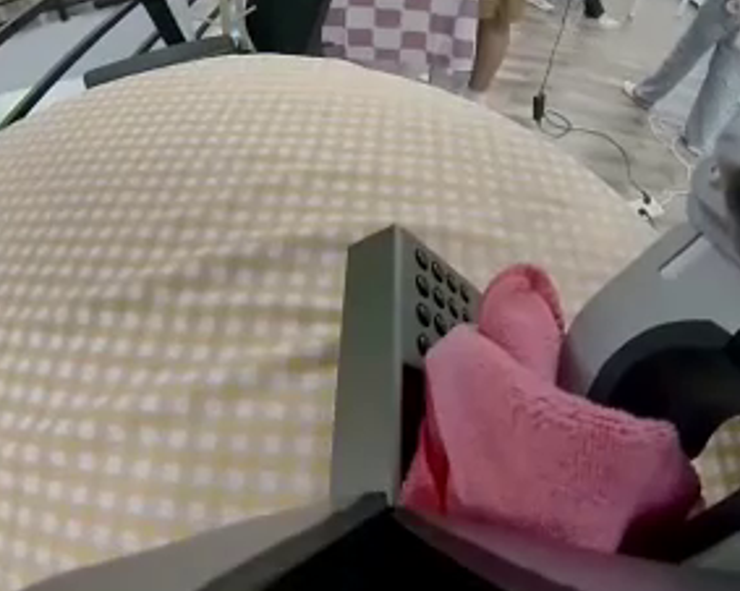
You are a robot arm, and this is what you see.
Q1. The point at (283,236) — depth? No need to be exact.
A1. ~33 centimetres

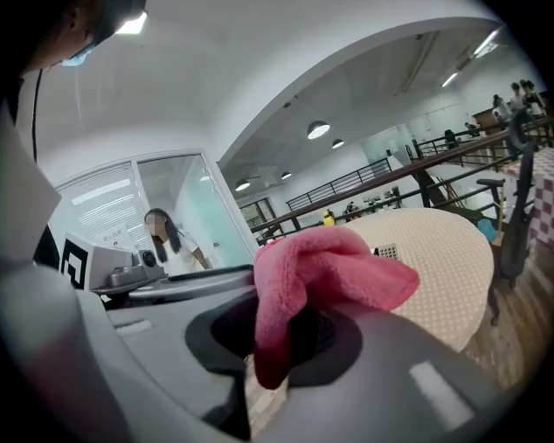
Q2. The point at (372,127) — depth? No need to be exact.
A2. ~477 centimetres

